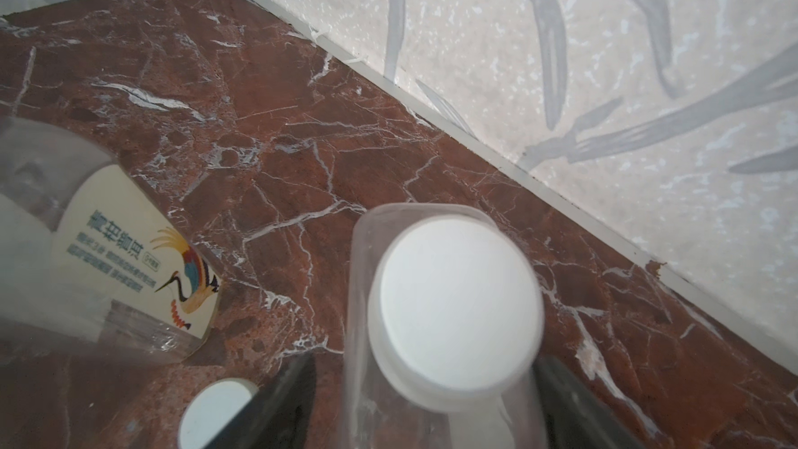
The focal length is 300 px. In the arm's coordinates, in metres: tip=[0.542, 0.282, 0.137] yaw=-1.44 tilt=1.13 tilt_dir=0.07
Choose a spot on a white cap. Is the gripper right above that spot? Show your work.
White cap: pixel (454, 302)
Spot straight below the gripper: (423, 368)
Gap right in the image ≈ 0.002 m
Gap up in the image ≈ 0.006 m
Image right, in the arm's axes = (cos(yaw), sin(yaw)) = (cos(-1.44), sin(-1.44)) = (0.130, -0.991)
Image up, in the arm's axes = (-sin(yaw), cos(yaw)) = (0.991, 0.130)
Move = gap right × image right + gap up × image up = 0.002 × (0.130, -0.991) + 0.006 × (0.991, 0.130) = (0.006, -0.001) m
Goal = tip + move = (0.542, 0.282) + (0.006, -0.001) = (0.548, 0.281) m
Length of the move = √(0.006² + (-0.001)²) = 0.006 m
Lined up (within 0.02 m)? 0.006 < 0.02, so yes
